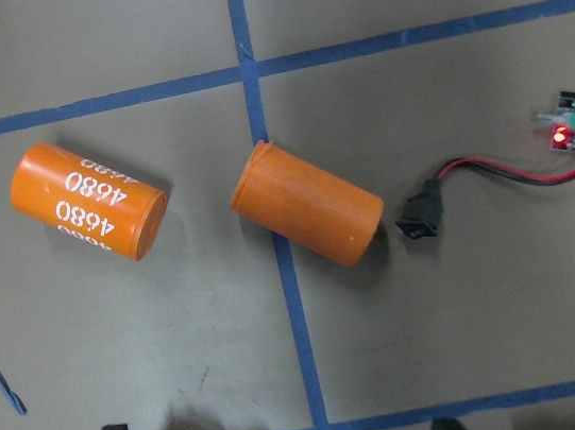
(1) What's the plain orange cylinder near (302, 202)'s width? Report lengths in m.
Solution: 0.043 meters
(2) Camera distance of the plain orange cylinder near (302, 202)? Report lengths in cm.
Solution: 27.4 centimeters
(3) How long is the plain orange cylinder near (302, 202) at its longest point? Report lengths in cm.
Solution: 8.0 centimeters
